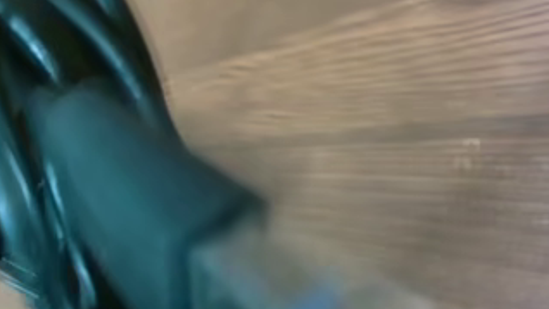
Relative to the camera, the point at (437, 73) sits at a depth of 32.0 centimeters.
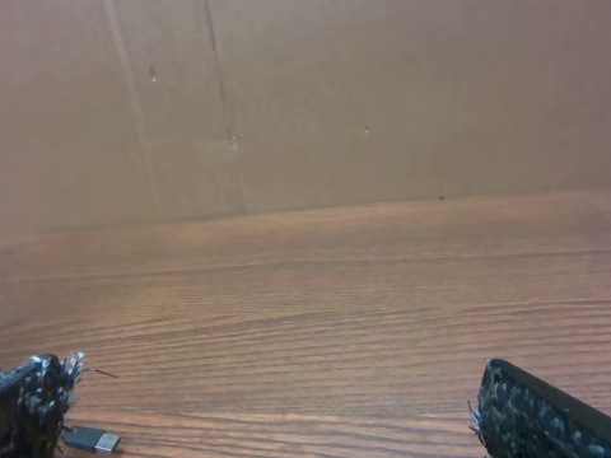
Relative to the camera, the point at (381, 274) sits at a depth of 45.8 centimeters.
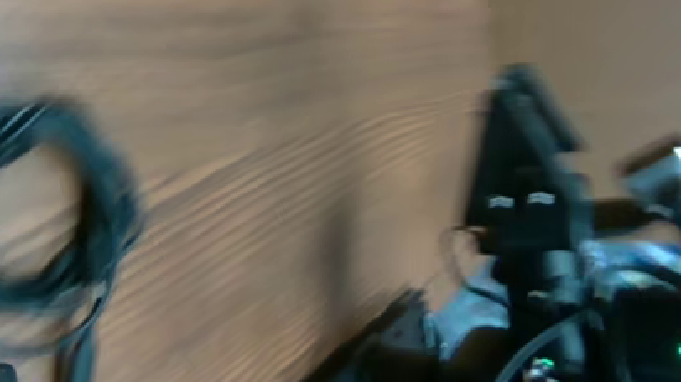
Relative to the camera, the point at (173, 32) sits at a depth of 36.5 centimeters.
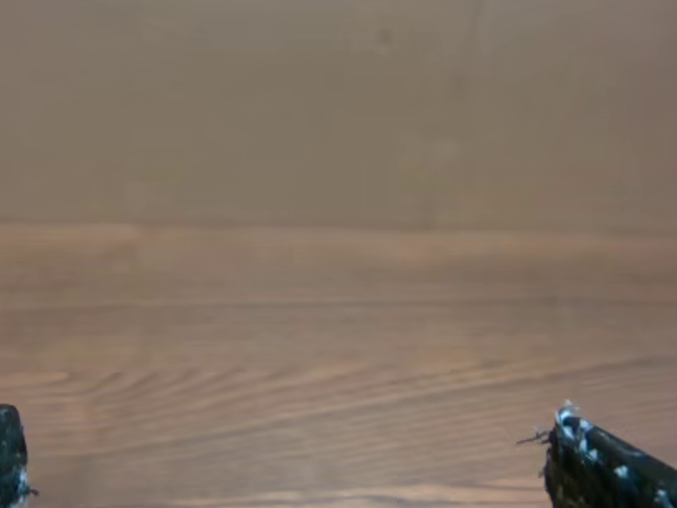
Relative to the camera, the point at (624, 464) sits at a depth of 7.8 centimeters.
